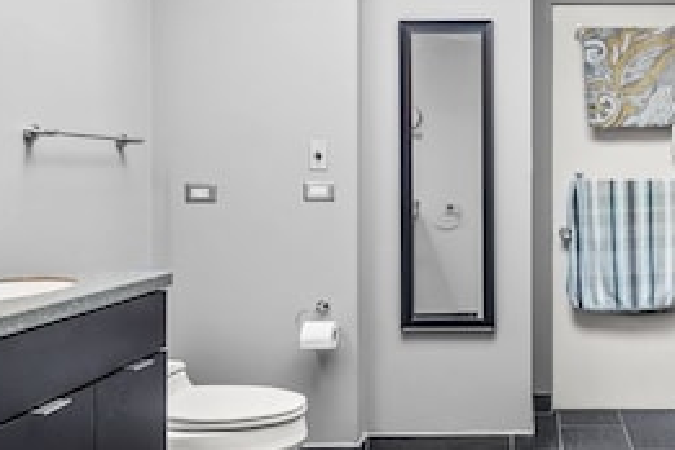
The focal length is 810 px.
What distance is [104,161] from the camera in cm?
305

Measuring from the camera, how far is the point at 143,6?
3.30 m

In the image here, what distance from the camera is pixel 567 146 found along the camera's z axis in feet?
12.5

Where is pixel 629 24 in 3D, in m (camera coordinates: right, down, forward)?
(1.42, -0.98, 3.73)

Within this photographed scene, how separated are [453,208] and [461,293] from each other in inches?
13.8

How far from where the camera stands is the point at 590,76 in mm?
3726

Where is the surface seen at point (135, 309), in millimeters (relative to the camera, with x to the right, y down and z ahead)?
(-448, 193, 2017)

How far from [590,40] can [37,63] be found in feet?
7.83

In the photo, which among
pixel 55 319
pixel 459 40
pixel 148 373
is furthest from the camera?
pixel 459 40

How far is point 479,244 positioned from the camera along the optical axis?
326cm

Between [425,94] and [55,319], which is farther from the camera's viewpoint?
[425,94]

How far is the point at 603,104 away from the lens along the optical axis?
371 centimetres

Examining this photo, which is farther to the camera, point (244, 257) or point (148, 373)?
point (244, 257)

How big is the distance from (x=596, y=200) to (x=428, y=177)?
3.11 feet

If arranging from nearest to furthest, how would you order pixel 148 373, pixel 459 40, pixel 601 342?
1. pixel 148 373
2. pixel 459 40
3. pixel 601 342

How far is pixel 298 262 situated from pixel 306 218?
175 mm

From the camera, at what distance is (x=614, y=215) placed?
12.1ft

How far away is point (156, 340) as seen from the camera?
2117 mm

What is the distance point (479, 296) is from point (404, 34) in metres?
1.10

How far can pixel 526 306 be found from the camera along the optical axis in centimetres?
322

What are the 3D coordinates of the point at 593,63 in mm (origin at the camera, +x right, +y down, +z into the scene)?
(1235, -782, 3722)

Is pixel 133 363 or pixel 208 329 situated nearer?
pixel 133 363

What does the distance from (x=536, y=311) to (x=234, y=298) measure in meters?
1.47
